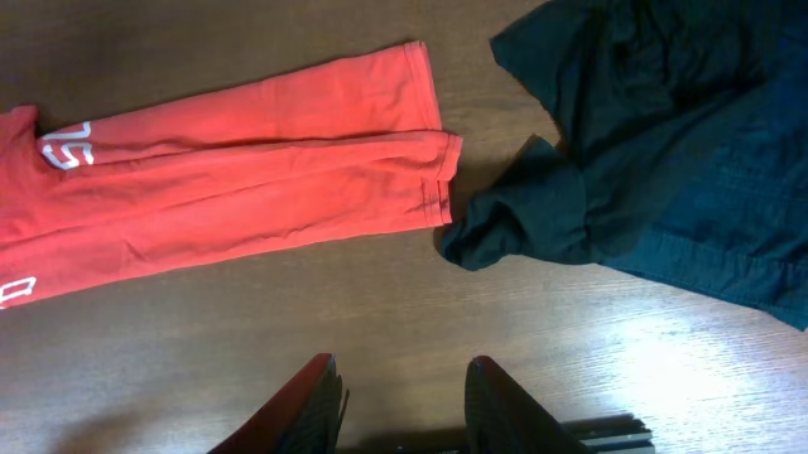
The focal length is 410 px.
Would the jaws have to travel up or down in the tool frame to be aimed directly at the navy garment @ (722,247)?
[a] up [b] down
[b] down
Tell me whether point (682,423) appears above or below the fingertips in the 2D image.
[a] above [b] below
[b] below
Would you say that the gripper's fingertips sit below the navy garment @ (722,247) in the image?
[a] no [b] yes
[b] yes
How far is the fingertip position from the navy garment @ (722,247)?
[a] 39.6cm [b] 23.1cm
[a] 39.6cm
